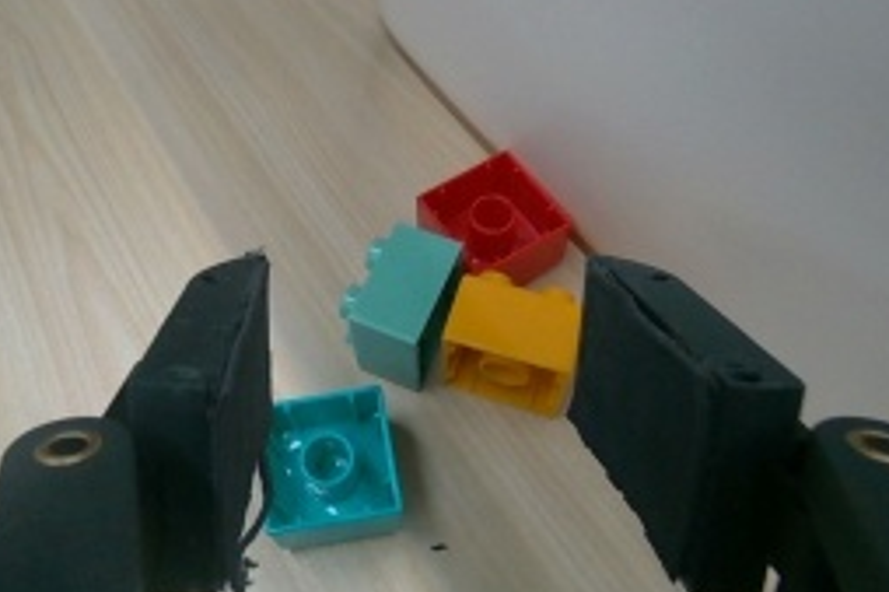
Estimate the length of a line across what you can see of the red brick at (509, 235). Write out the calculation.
Physical span ≈ 3.8 cm
Endpoints: (456, 176), (545, 274)
Span in the image = √((545 − 456)² + (274 − 176)²) = 132 px
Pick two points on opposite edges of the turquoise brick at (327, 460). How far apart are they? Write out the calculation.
Physical span ≈ 3.5 cm
Endpoints: (318, 396), (339, 542)
Span in the image = √((339 − 318)² + (542 − 396)²) = 148 px
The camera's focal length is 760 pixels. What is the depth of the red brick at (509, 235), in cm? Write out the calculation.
Depth = focal length × physical span / span in the image = 760 × 3.8 / 132 = 21.9 cm
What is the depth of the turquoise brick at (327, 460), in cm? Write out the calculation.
Depth = focal length × physical span / span in the image = 760 × 3.5 / 148 = 18.0 cm
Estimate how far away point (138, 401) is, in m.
0.070
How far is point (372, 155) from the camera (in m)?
0.255
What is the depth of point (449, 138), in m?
0.256
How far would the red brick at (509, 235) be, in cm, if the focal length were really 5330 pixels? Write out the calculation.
Depth = focal length × physical span / span in the image = 5330 × 3.8 / 132 = 153.4 cm
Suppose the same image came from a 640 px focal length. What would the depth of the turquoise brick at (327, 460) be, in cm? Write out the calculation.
Depth = focal length × physical span / span in the image = 640 × 3.5 / 148 = 15.1 cm
